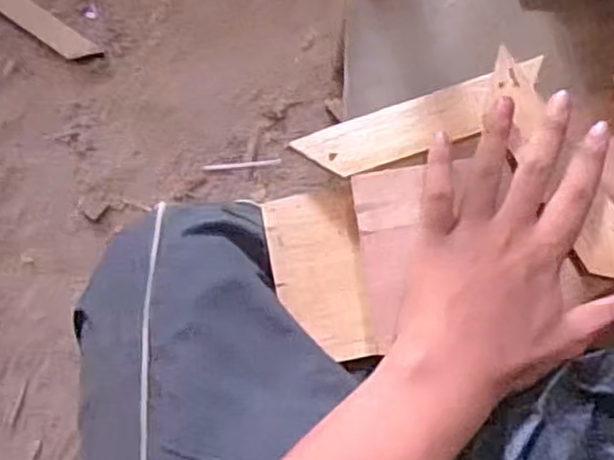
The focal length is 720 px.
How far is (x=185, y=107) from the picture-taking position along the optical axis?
89.9 centimetres

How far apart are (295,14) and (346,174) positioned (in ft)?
1.739

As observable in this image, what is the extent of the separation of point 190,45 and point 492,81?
54.5 cm

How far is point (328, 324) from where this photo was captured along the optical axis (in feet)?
1.504

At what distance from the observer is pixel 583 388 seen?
1.300 feet

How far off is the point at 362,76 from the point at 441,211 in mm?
146

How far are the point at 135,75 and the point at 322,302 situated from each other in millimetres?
549

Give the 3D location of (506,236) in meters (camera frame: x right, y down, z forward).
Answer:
(0.113, 0.004, 0.405)

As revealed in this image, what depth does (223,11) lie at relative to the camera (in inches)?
35.59

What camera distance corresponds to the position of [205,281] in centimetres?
41.8

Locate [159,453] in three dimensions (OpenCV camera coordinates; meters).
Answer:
(-0.078, 0.118, 0.381)

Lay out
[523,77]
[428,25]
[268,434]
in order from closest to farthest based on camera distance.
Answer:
[268,434]
[523,77]
[428,25]

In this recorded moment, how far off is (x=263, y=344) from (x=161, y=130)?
0.547 meters

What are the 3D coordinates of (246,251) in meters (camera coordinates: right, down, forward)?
(-0.038, 0.013, 0.456)

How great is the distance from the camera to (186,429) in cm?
38.1

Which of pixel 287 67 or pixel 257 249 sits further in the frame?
pixel 287 67

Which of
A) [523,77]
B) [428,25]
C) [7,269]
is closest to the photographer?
[523,77]

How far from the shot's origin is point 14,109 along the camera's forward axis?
894mm

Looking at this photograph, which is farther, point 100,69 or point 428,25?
point 100,69

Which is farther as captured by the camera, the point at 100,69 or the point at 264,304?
the point at 100,69

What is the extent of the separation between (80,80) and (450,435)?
71.4 cm

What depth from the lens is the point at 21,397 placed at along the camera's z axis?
882 mm

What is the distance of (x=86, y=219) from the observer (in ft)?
2.931
